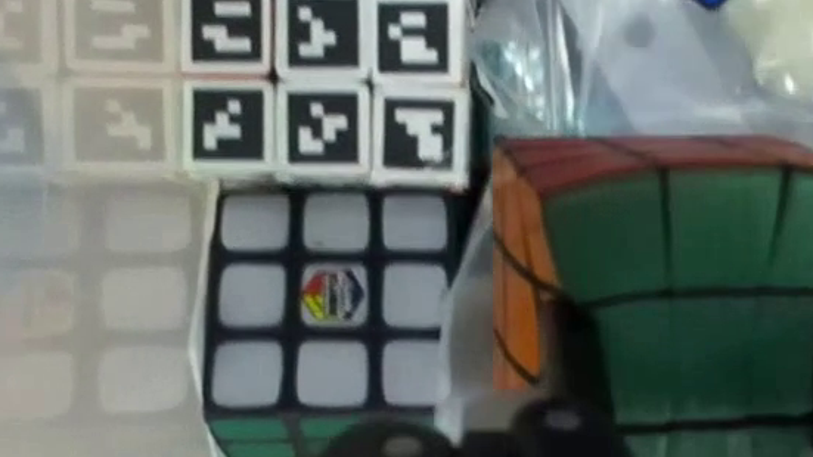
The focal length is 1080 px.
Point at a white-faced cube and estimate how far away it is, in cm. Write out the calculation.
Location: (421, 115)
Edge pixels: (419, 187), (423, 88)
Size in the image = sqrt((423 - 419)**2 + (187 - 88)**2) = 99 px
Actual size ~ 2.0 cm
Depth = focal length * actual size / size in the image = 1080 * 2.0 / 99 = 21.8 cm
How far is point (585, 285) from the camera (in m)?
0.154
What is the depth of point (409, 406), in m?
0.225
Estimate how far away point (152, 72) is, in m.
0.213
